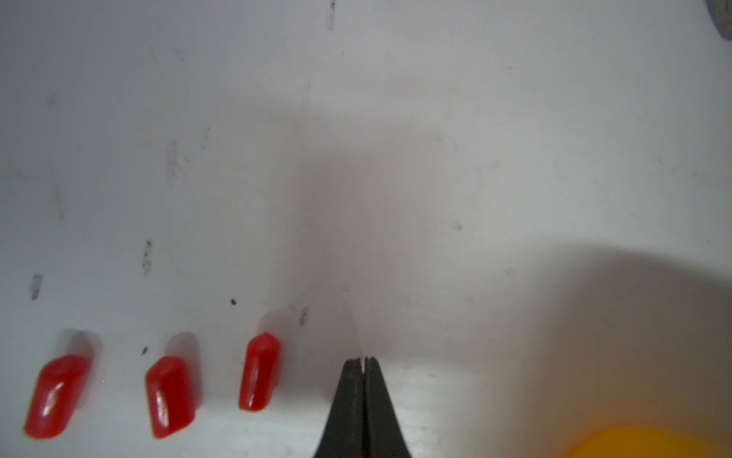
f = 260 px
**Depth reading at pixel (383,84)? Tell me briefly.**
Pixel (383,84) appears at a camera distance of 0.107 m.

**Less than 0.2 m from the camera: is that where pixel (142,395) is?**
yes

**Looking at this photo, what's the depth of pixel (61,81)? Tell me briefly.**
Pixel (61,81) lies at roughly 0.097 m from the camera.

